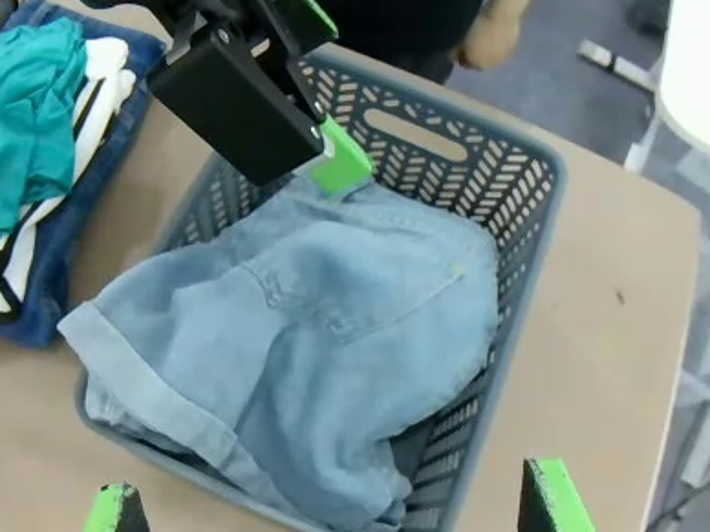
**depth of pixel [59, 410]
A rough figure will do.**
0.45 metres.

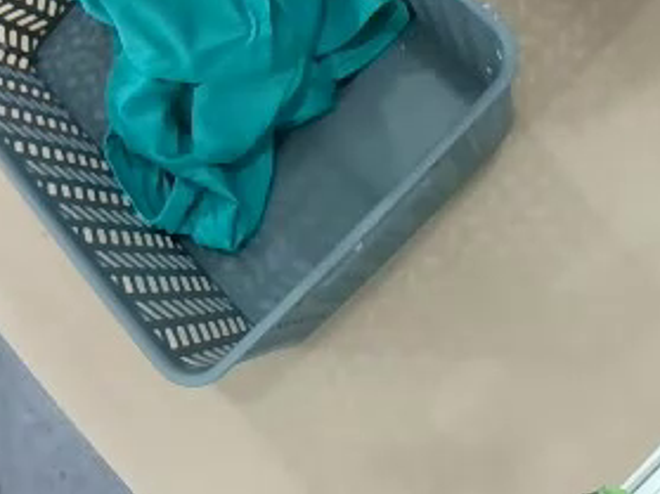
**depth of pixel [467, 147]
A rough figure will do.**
0.40 metres.

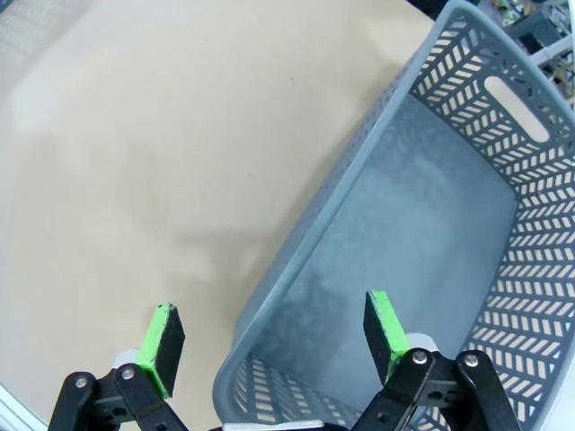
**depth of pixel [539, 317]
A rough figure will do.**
0.21 metres.

